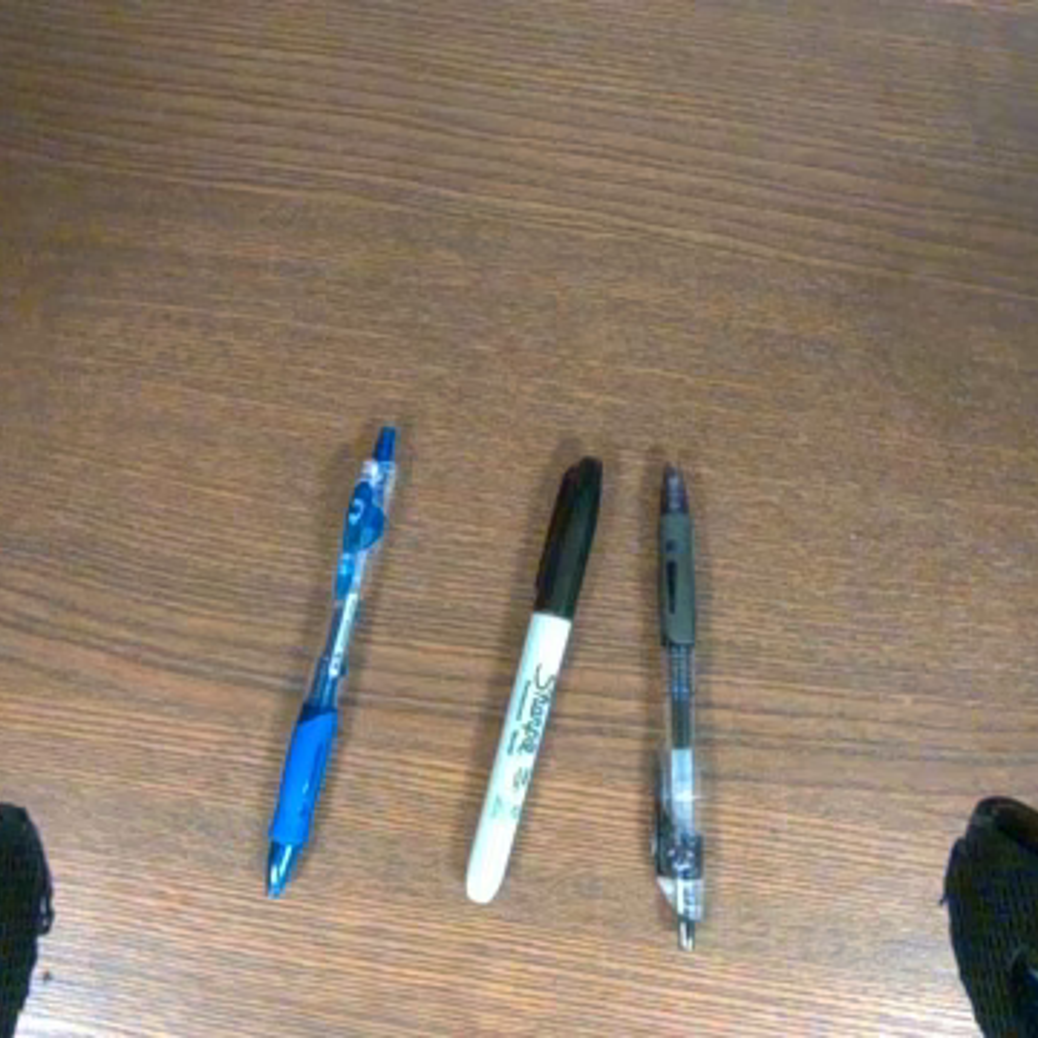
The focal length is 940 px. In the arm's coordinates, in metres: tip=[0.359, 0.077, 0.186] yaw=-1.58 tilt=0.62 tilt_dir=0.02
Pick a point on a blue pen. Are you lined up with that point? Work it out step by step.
Blue pen: at (309, 753)
Spot straight below the gripper: (518, 739)
Offset right in the image ≈ -0.062 m
Offset up in the image ≈ -0.005 m
Image right, in the arm's axes = (cos(yaw), sin(yaw)) = (cos(-1.58), sin(-1.58)) = (-0.009, -1.000)
Image up, in the arm's axes = (-sin(yaw), cos(yaw)) = (1.000, -0.009)
Move = offset right · image right + offset up · image up = -0.062 · (-0.009, -1.000) + (-0.005) · (1.000, -0.009) = (-0.004, 0.062) m
New position = tip + move = (0.359, 0.077) + (-0.004, 0.062) = (0.355, 0.139) m
Length of the move = √((-0.004)² + 0.062²) = 0.062 m
Lined up (within 0.02 m)? 0.062 ≥ 0.02, so no
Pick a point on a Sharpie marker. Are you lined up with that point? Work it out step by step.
Sharpie marker: at (578, 503)
Spot straight below the gripper: (518, 739)
Offset right in the image ≈ 0.017 m
Offset up in the image ≈ 0.071 m
Image right, in the arm's axes = (cos(yaw), sin(yaw)) = (cos(-1.58), sin(-1.58)) = (-0.009, -1.000)
Image up, in the arm's axes = (-sin(yaw), cos(yaw)) = (1.000, -0.009)
Move = offset right · image right + offset up · image up = 0.017 · (-0.009, -1.000) + 0.071 · (1.000, -0.009) = (0.071, -0.018) m
New position = tip + move = (0.359, 0.077) + (0.071, -0.018) = (0.430, 0.059) m
Length of the move = √(0.071² + (-0.018)²) = 0.073 m
Lined up (within 0.02 m)? 0.073 ≥ 0.02, so no
